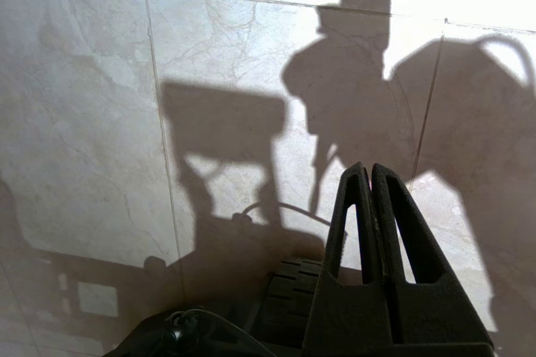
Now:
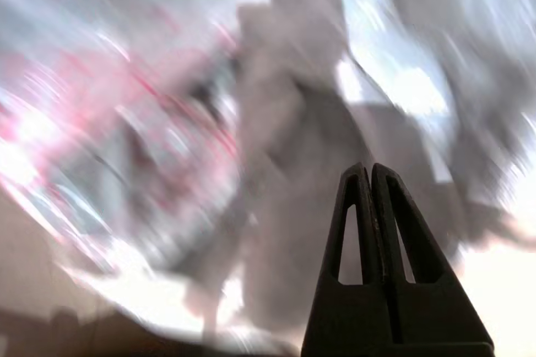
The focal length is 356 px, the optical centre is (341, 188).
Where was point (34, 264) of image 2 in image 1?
[117, 214]
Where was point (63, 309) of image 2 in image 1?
[151, 257]
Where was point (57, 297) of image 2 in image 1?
[146, 249]
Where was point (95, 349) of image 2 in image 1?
[187, 294]
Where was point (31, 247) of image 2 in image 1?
[110, 198]
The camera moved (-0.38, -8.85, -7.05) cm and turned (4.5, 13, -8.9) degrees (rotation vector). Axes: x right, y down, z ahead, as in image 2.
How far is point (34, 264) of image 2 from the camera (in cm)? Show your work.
Match in image 1: (117, 214)
Lens distortion: small
Without the rotation = (117, 214) rotated by (-4.5, -13, 8.9) degrees = (-23, 201)
Parallax in y = 201 − 264 = -63 px
Pixels from centre = 201 − 188 = 13 px
Depth = (focal length × move down − pixels from centre × move ahead) / parallax = (356 × (-8.85) − 13 × (-7.05)) / (-63) = (-3150.6 − (-91.65)) / (-63) = -3058.95 / (-63) = 48.6 cm
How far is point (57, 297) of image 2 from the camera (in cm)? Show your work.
Match in image 1: (146, 249)
Lens distortion: small
Without the rotation = (146, 249) rotated by (-4.5, -13, 8.9) degrees = (8, 248)
Parallax in x = 8 − 57 = -49 px
Pixels from centre = 8 − 341 = -333 px
Depth = (focal length × move right − pixels from centre × move ahead) / parallax = (356 × (-0.38) − (-333) × (-7.05)) / (-49) = (-135.28 − 2347.65) / (-49) = -2482.93 / (-49) = 50.7 cm
